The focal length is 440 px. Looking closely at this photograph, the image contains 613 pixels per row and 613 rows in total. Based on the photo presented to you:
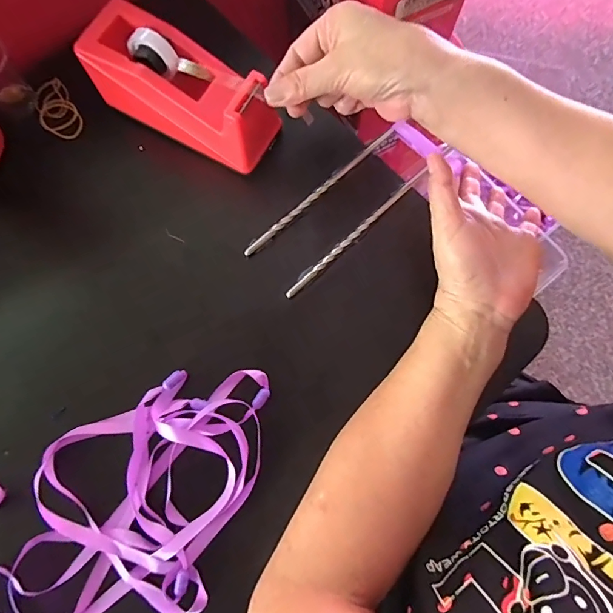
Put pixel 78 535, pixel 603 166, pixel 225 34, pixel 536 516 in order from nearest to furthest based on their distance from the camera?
pixel 536 516 < pixel 603 166 < pixel 78 535 < pixel 225 34

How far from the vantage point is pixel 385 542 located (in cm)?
25.4

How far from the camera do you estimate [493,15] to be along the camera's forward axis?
1.454m

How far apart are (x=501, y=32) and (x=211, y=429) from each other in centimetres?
166.2

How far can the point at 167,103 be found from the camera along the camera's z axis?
0.340m

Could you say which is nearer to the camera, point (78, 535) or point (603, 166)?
point (603, 166)

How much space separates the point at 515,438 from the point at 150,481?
0.997 ft

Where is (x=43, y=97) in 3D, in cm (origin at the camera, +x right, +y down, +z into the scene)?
(-24.3, -19.3, 40.5)

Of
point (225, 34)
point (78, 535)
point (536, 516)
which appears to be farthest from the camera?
point (225, 34)

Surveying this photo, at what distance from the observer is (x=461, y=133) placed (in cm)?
29.6

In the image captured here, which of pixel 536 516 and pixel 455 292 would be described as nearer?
pixel 536 516

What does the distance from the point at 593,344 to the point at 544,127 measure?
3.509 ft

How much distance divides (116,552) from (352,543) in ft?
0.561

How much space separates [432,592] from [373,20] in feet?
1.155

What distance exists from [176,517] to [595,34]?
1.831 meters

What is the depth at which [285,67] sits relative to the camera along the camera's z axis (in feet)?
1.055

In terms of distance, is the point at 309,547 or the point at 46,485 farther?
the point at 46,485

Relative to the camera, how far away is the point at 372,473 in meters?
0.267

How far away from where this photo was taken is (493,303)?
29.8 cm

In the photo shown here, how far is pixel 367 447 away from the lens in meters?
0.278

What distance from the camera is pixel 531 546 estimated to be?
0.220 meters

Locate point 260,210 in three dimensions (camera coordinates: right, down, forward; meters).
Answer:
(-0.042, -0.088, 0.401)

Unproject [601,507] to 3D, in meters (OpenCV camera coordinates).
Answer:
(0.157, 0.107, 0.230)
